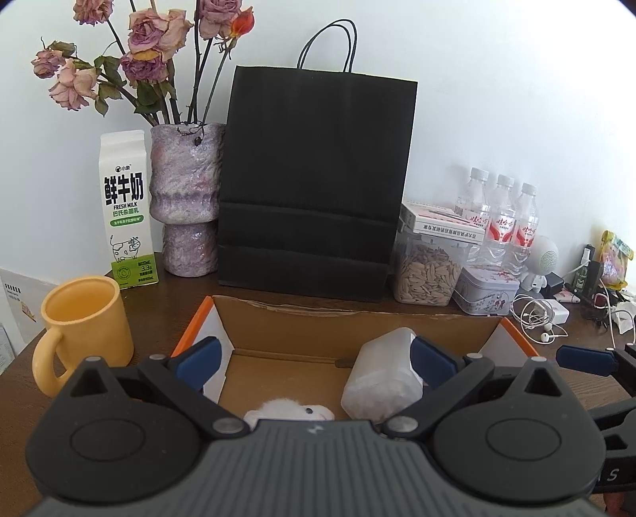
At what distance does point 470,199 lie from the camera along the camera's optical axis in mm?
467

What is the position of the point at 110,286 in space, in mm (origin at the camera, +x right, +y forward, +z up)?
(-219, 260, -22)

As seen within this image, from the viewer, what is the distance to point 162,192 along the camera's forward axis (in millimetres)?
377

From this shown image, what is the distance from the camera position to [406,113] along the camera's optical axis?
1.108 feet

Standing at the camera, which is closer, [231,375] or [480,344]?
[231,375]

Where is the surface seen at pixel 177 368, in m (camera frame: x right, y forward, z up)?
(-0.050, 0.094, -0.037)

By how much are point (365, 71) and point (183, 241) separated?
0.405 m

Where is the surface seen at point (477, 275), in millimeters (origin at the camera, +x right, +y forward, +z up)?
(259, 429, -15)

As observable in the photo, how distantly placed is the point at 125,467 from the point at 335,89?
1.350ft

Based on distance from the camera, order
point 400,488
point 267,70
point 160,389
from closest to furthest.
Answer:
1. point 400,488
2. point 160,389
3. point 267,70

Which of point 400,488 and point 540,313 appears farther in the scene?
point 540,313

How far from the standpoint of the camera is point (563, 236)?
0.509 meters

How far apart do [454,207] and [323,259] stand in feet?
0.897

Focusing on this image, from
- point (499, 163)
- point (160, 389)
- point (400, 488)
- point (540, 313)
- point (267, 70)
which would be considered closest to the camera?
point (400, 488)

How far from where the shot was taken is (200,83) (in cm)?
41.2

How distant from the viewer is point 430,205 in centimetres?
47.0

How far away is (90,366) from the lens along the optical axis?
7.0 cm

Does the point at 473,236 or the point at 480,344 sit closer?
the point at 480,344

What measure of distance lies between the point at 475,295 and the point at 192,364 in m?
0.439

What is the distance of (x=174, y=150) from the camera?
0.355 metres

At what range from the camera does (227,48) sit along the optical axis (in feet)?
0.774

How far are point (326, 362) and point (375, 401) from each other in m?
0.096

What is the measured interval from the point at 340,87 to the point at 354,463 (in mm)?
401
